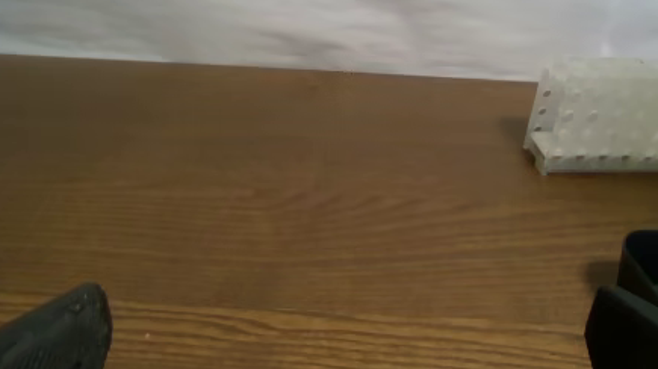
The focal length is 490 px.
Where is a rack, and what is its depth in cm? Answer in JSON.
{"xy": [636, 118], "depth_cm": 43.6}
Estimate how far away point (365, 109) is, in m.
0.552
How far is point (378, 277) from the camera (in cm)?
33.8
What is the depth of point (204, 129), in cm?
50.3
